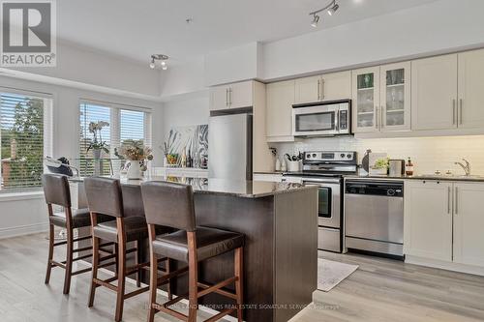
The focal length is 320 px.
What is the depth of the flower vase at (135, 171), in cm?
305.9
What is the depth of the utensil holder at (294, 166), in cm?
489.5
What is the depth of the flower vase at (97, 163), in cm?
396.1
